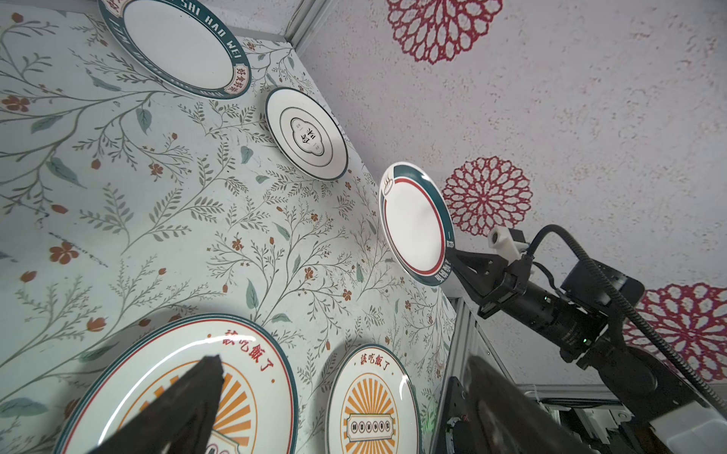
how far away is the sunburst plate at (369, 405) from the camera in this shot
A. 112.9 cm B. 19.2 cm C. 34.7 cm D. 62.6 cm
C
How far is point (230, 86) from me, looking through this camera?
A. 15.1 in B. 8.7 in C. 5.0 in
A
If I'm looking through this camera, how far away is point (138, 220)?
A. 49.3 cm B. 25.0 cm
B
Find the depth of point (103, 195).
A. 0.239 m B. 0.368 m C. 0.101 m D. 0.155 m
A
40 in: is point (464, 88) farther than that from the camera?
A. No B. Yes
A
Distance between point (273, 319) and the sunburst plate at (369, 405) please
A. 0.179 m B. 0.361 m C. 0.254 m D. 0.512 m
A
